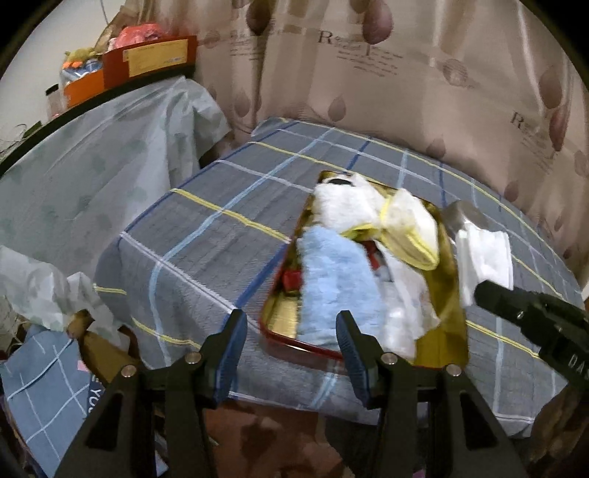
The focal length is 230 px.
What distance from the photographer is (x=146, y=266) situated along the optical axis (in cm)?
22.4

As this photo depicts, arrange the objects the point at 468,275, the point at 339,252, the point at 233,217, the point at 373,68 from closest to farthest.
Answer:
1. the point at 468,275
2. the point at 339,252
3. the point at 233,217
4. the point at 373,68

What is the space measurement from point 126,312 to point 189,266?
20.9 centimetres

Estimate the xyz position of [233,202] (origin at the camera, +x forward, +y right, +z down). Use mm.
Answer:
(306, -81, -72)

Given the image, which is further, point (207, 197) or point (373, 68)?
point (373, 68)

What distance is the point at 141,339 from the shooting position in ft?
0.87

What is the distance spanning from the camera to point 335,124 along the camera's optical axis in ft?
1.84

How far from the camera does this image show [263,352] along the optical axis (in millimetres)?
181

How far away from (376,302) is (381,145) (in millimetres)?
509

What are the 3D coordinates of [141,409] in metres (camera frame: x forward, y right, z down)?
(0.050, -0.050, 0.053)

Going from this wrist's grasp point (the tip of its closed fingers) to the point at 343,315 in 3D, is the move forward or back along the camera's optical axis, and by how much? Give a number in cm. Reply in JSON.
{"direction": "back", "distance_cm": 1.8}

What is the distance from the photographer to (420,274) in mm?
200

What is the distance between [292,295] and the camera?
0.22m

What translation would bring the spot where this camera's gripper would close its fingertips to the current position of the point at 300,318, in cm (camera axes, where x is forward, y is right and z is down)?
(4.3, 0.8, 1.7)

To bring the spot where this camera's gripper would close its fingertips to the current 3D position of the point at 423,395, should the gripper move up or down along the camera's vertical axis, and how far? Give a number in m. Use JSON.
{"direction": "down", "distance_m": 0.019}

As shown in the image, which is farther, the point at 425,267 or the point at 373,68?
the point at 373,68

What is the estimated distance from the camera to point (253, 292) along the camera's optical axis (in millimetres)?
213

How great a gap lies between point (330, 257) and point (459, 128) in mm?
549

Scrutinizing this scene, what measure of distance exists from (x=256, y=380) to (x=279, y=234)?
0.545 feet

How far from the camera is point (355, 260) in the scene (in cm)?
17.5

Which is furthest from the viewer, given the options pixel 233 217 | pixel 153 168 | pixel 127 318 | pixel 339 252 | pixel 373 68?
pixel 153 168

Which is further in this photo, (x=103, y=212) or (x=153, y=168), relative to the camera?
(x=153, y=168)

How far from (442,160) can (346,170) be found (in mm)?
321

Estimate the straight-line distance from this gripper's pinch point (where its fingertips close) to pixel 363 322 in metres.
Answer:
0.06

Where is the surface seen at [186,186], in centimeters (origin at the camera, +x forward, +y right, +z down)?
(32.5, -16.8, -10.8)

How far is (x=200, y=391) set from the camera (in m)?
0.06

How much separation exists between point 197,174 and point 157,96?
48.7cm
